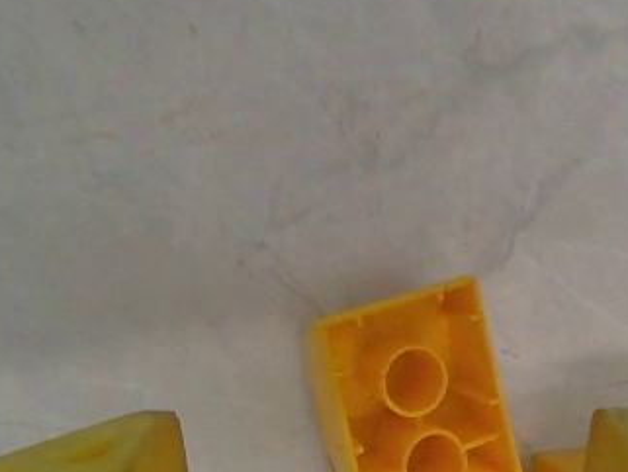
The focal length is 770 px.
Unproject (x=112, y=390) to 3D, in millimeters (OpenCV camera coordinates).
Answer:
(-37, 28, 150)

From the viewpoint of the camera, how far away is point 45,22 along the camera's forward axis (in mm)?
146

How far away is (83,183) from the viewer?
148 mm

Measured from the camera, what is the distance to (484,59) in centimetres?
16.7

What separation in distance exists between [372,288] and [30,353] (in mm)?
66

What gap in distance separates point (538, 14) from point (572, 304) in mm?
67

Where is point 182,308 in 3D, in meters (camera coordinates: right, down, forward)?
(-0.025, 0.014, 0.153)

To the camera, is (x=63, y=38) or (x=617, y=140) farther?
(x=617, y=140)

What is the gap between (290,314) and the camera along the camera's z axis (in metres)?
0.158

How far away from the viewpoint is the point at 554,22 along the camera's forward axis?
17.2 centimetres

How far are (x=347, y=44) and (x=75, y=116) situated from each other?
2.22 inches

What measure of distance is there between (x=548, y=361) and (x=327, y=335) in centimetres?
6.1

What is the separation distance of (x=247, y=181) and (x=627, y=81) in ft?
0.310

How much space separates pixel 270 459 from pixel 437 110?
80 mm

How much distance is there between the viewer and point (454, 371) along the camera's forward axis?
147mm

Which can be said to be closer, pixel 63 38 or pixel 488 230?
pixel 63 38

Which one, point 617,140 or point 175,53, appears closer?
point 175,53

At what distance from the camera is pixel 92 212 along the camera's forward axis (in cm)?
14.9

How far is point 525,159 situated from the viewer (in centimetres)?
17.0

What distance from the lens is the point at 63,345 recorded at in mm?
148

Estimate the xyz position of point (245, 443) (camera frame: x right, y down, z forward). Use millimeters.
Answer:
(-13, 40, 156)
